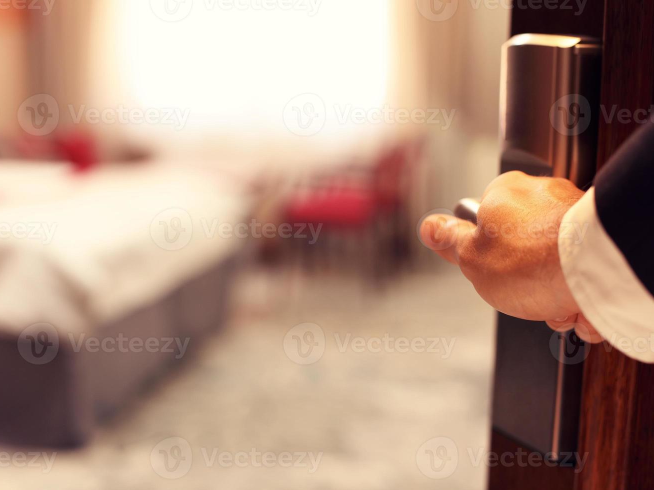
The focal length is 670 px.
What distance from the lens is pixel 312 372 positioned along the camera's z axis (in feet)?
9.78

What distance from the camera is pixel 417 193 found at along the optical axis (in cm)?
491

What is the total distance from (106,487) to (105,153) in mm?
3813

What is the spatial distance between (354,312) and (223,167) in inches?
73.4

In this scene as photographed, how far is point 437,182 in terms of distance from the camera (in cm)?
500

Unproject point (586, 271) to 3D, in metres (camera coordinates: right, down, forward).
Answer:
(0.17, 0.02, 0.44)

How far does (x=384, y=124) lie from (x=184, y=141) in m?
1.53

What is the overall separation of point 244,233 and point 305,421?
119cm

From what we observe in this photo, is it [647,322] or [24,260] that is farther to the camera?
[24,260]

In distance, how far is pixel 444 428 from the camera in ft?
8.05

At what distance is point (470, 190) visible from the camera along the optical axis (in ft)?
16.3

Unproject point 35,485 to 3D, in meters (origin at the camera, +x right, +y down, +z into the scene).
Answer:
(-0.88, 0.73, 2.06)

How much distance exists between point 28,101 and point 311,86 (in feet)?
7.65

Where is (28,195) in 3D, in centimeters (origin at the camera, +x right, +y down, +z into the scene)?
(-134, -22, 304)

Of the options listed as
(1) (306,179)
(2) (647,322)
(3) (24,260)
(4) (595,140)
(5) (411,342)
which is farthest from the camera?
(1) (306,179)

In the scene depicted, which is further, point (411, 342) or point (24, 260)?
point (411, 342)

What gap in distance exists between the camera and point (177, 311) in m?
2.87

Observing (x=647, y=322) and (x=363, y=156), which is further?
(x=363, y=156)

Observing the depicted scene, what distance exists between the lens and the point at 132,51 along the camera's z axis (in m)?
5.24

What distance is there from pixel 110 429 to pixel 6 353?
447 mm

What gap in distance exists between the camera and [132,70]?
5.25 m

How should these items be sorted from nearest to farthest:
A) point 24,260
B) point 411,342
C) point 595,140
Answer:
point 595,140 → point 24,260 → point 411,342

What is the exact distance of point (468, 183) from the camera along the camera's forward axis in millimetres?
4967
